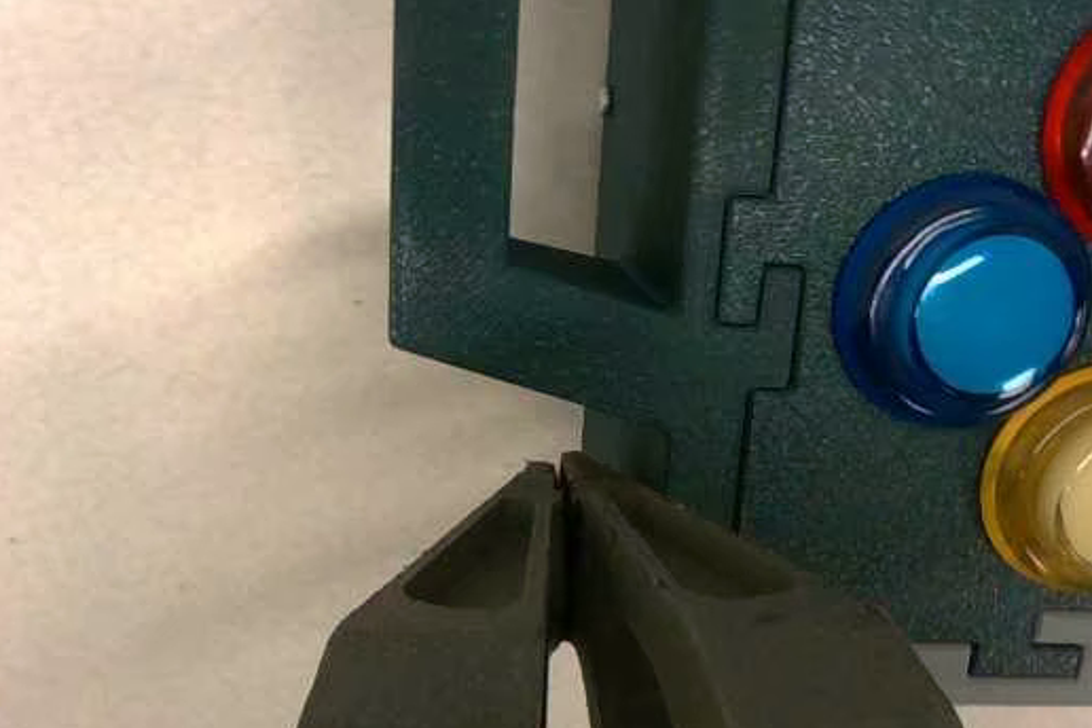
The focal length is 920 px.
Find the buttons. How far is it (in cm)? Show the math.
Location: (991, 310)
Opposite edges: (856, 389), (1059, 213)
Apparent size = √((1059 - 856)² + (389 - 213)²) = 269 px
Physical size ≈ 3.2 cm
Depth = focal length · physical size / apparent size = 920 · 3.2 / 269 = 10.9 cm
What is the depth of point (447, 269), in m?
0.115
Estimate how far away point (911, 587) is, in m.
0.127
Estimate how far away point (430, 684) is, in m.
0.074
